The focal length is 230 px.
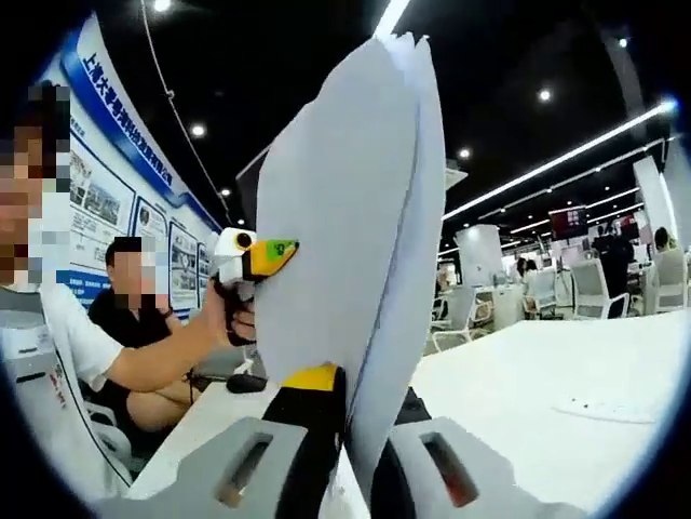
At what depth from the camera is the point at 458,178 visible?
3.039m

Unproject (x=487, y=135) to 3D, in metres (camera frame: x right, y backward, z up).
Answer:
(2.042, -2.427, 1.825)

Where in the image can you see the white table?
[561, 368]

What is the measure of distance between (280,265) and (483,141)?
11.951ft

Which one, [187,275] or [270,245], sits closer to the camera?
[270,245]

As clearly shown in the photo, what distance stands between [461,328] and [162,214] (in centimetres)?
328.5

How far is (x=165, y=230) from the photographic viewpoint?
2015 mm

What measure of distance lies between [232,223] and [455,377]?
18.218 feet

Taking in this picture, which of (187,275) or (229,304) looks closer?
(229,304)

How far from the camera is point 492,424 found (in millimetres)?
217

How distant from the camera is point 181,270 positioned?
8.112 feet

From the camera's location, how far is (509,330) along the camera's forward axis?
2.288ft

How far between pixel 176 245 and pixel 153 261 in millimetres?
657

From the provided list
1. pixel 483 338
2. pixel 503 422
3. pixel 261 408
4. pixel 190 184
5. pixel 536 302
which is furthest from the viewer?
pixel 190 184

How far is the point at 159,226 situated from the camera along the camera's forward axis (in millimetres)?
1849

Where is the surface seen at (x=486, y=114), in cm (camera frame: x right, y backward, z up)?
(179.3, -201.9, 189.1)

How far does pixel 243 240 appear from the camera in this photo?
0.283 metres

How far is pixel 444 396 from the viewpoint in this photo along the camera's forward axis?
35.6cm
